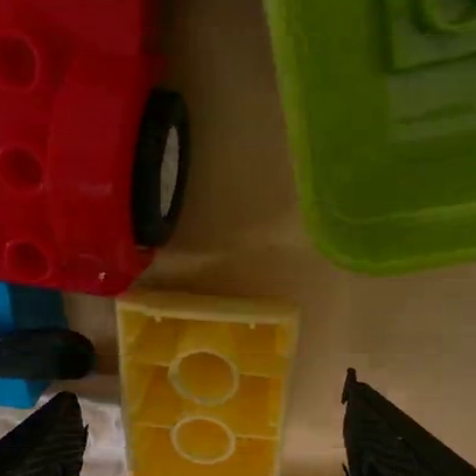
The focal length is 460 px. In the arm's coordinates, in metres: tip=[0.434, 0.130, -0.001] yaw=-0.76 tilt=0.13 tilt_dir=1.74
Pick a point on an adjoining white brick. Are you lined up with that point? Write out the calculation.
Adjoining white brick: at (97, 447)
Spot straight below the gripper: (213, 411)
Error right in the picture ≈ -0.030 m
Error up in the picture ≈ -0.021 m
Picture right, in the arm's axes = (cos(yaw), sin(yaw)) = (cos(-0.76), sin(-0.76)) = (0.725, -0.689)
Picture up, in the arm's axes = (-sin(yaw), cos(yaw)) = (0.689, 0.725)
Move = error right × picture right + error up × picture up = -0.030 × (0.725, -0.689) + (-0.021) × (0.689, 0.725) = (-0.036, 0.005) m
New position = tip + move = (0.434, 0.130) + (-0.036, 0.005) = (0.398, 0.135) m
Distance to move = √((-0.036)² + 0.005²) = 0.036 m
Lined up (within 0.02 m)? 0.036 ≥ 0.02, so no
